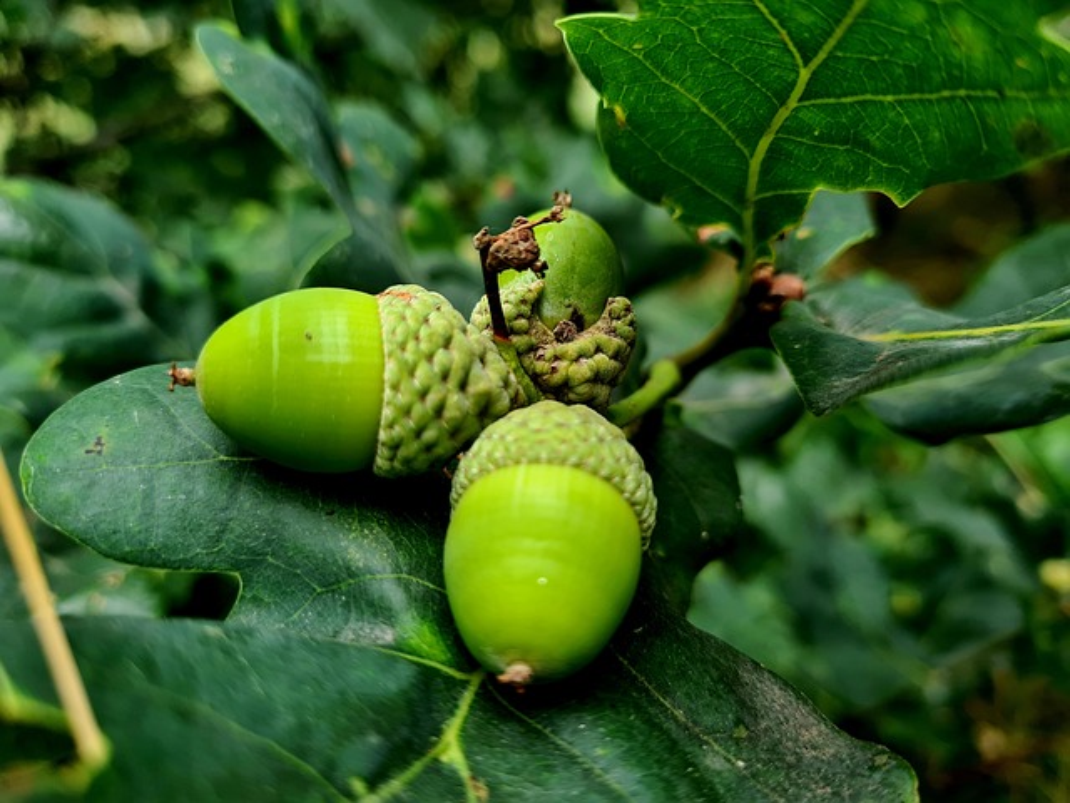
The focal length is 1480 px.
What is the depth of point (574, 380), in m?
0.134
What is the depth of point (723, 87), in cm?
13.3
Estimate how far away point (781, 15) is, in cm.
12.4
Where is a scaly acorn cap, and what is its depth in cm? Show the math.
Location: (562, 449)
Edge pixels: (478, 437), (649, 475)
Size in the image = sqrt((649 - 478)^2 + (475 - 437)^2) = 175 px
True size ≈ 1.4 cm
Depth = focal length * true size / size in the image = 1480 * 1.4 / 175 = 11.8 cm
